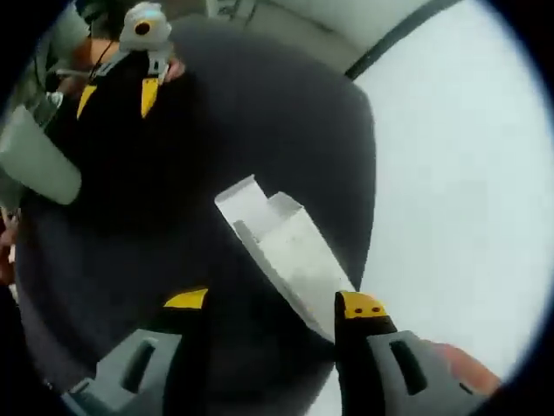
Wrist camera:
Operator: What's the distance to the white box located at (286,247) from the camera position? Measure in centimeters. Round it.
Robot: 18 cm
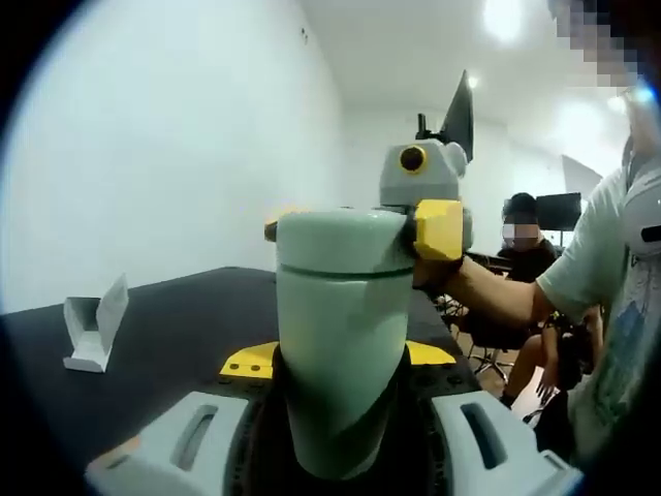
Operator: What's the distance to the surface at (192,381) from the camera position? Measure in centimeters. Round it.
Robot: 16 cm
